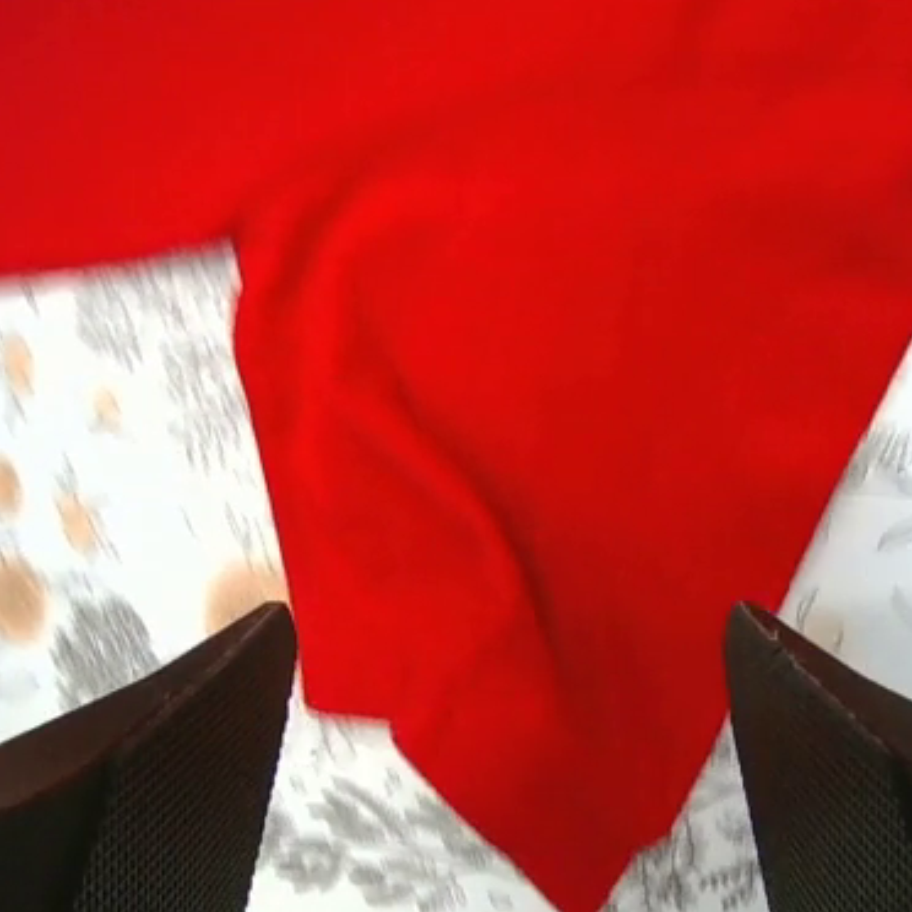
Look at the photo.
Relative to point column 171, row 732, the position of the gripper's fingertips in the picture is higher.
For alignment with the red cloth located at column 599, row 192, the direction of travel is right.
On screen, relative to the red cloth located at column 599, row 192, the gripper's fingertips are lower.
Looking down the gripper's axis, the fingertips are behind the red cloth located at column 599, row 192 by 12.5 cm.
